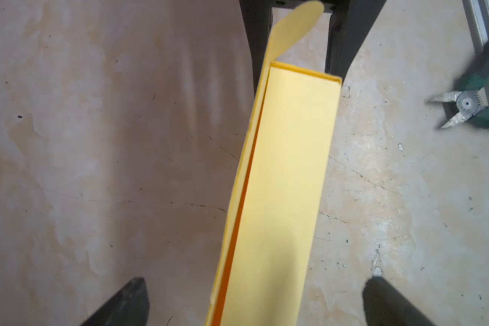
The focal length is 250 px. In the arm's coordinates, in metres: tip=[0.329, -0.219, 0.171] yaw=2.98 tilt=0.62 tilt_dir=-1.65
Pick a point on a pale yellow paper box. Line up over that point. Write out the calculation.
Pale yellow paper box: at (256, 299)
Going straight down, the gripper lands at: (259, 267)
Gap right in the picture ≈ -0.002 m
Gap up in the picture ≈ -0.014 m
Picture right, in the arm's axes = (cos(yaw), sin(yaw)) = (cos(2.98), sin(2.98)) = (-0.987, 0.161)
Picture up, in the arm's axes = (-sin(yaw), cos(yaw)) = (-0.161, -0.987)
Move = gap right * picture right + gap up * picture up = -0.002 * (-0.987, 0.161) + (-0.014) * (-0.161, -0.987) = (0.004, 0.013) m
Goal = tip + move = (0.329, -0.219) + (0.004, 0.013) = (0.333, -0.206) m
Length of the move = sqrt(0.004^2 + 0.013^2) = 0.014 m
Lined up to begin with (within 0.02 m)? 0.014 < 0.02, so yes
